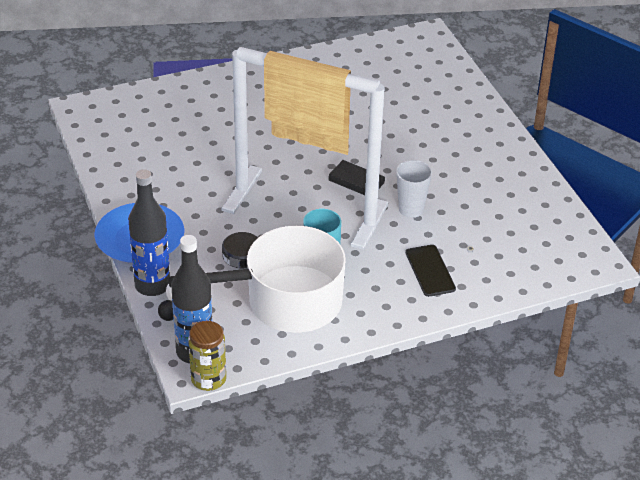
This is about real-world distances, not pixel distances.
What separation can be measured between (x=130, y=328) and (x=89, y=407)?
311 millimetres

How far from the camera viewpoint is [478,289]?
3047mm

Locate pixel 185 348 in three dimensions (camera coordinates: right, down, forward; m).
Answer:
(-0.265, 0.214, 2.852)

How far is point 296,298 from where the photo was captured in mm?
2876

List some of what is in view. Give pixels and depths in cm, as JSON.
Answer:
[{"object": "phone", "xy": [430, 270], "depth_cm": 307.5}, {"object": "box", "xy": [351, 177], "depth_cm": 327.5}]

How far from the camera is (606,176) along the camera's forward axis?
13.146 feet

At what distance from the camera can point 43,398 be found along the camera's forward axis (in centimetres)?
398.2

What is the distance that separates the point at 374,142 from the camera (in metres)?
3.009

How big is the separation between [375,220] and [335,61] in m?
0.626

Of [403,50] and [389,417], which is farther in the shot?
[389,417]

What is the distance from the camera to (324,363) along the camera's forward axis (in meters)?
2.889

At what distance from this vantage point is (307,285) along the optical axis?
3.041m

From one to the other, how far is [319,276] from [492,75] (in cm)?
224.1

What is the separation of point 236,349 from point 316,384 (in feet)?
3.786

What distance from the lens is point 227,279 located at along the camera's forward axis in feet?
9.489

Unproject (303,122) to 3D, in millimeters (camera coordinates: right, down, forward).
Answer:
(-35, -247, 3038)

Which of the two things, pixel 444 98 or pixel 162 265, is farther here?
pixel 444 98

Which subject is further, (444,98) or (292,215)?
(444,98)
